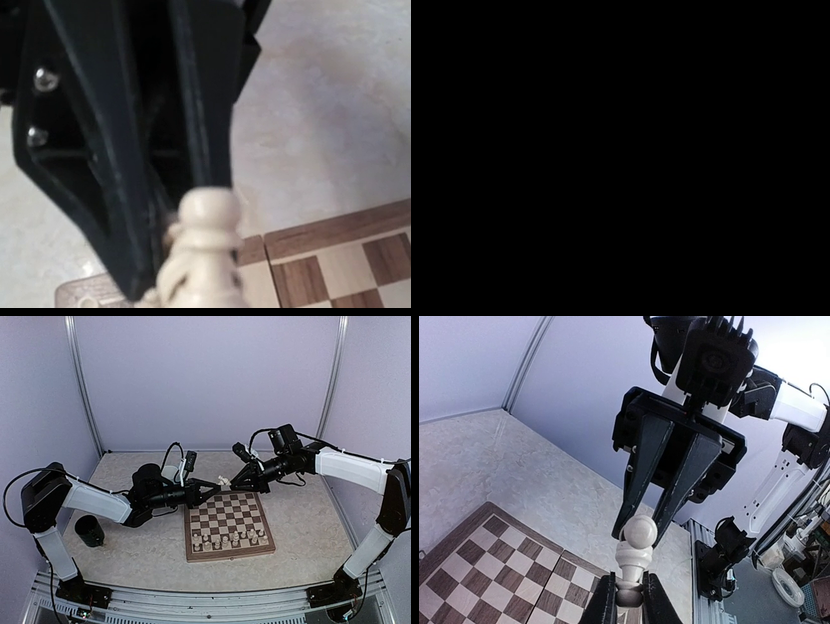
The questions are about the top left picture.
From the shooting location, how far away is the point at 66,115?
0.140 meters

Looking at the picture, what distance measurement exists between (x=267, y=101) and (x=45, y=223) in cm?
21.0

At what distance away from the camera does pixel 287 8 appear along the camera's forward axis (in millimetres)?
510

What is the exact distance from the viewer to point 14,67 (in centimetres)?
15.2

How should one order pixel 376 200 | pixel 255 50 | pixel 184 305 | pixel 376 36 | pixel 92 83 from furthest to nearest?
1. pixel 376 36
2. pixel 376 200
3. pixel 255 50
4. pixel 92 83
5. pixel 184 305

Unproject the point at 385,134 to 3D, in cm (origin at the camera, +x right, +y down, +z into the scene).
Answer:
(14.2, -1.6, 38.7)

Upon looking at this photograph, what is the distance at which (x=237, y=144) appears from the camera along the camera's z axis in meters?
0.409

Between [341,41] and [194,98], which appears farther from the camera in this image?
[341,41]

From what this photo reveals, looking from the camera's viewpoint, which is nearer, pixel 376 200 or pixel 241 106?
pixel 376 200

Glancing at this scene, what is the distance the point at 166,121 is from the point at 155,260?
48mm

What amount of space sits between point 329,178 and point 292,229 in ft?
0.226

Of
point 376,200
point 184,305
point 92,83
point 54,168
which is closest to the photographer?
point 184,305

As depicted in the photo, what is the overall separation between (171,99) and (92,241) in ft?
0.139

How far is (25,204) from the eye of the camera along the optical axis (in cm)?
41.1

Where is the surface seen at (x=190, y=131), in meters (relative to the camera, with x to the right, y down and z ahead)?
(-0.004, -0.005, 0.121)

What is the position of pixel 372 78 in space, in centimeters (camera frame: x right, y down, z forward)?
(14.5, -6.6, 42.7)

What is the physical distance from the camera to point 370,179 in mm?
364

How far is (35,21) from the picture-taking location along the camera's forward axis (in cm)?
12.2

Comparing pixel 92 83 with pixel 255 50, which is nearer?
pixel 92 83

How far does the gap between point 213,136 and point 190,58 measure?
0.073 feet

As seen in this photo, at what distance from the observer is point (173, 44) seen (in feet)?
0.442

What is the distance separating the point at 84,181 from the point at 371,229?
22.6 centimetres

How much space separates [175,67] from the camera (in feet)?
0.434
